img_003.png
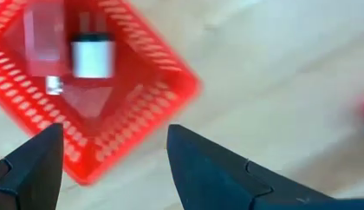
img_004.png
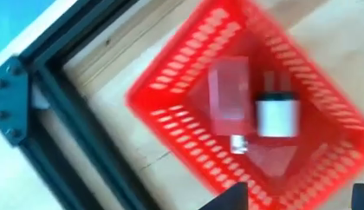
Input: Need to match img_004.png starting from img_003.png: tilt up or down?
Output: Up
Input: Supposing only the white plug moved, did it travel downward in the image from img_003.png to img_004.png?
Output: Yes
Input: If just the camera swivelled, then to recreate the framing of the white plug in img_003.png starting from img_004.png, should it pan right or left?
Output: Right
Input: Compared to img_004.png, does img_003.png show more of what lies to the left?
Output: No
